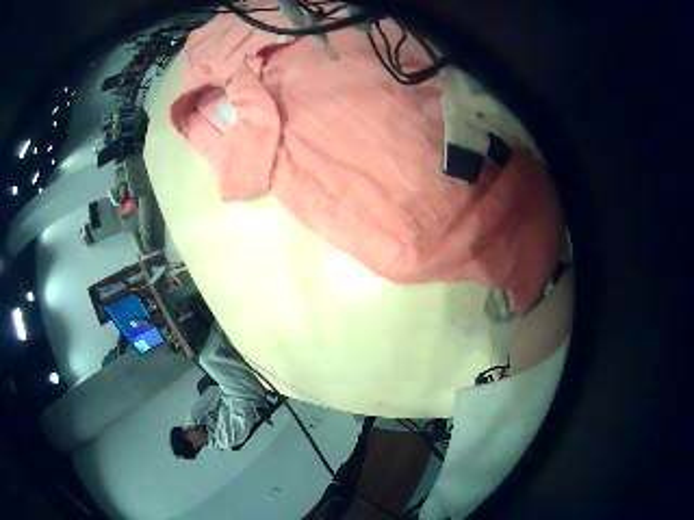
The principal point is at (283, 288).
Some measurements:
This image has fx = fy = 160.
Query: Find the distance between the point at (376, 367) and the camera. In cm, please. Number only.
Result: 13.2
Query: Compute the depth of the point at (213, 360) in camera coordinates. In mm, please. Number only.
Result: 974
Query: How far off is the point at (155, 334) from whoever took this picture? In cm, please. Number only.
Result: 148.3
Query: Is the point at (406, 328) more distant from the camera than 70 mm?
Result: Yes
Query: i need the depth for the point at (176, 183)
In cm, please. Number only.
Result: 21.7
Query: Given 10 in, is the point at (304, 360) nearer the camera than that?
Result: Yes
